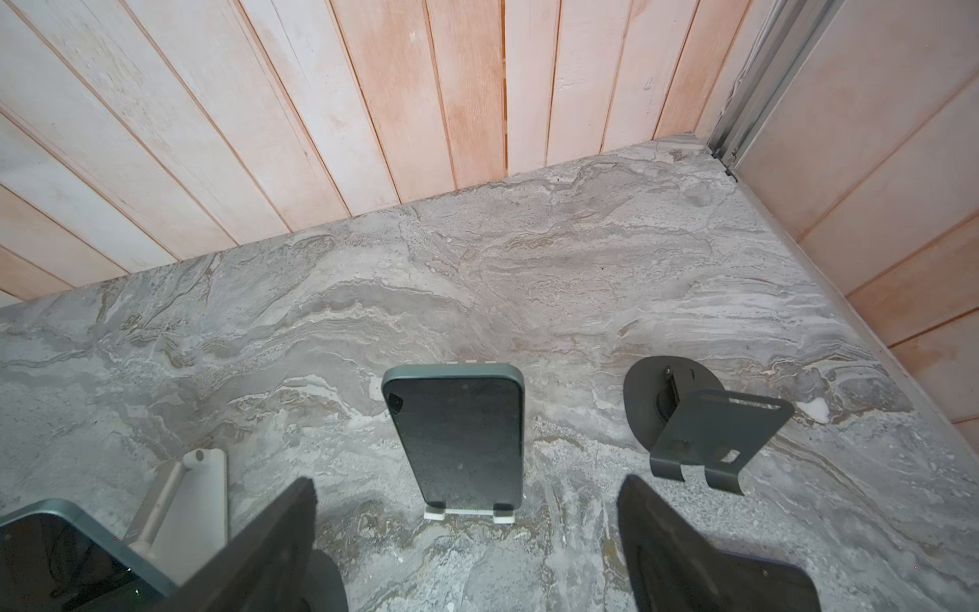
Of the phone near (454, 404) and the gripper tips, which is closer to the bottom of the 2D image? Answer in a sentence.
The gripper tips are closer to the bottom edge than the phone near (454, 404).
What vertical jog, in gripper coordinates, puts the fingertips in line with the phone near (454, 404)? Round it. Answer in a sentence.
The gripper's vertical error to the phone near (454, 404), expressed in its own frame, is 3 cm down.
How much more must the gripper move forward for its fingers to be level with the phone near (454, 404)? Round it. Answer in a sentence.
To be level with the phone near (454, 404), the gripper must still advance 7 cm.
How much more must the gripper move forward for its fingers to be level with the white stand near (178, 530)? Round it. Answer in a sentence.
To be level with the white stand near (178, 530), the gripper must still advance 11 cm.
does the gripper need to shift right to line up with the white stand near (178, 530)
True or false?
false
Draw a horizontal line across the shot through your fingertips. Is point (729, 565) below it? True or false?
True.
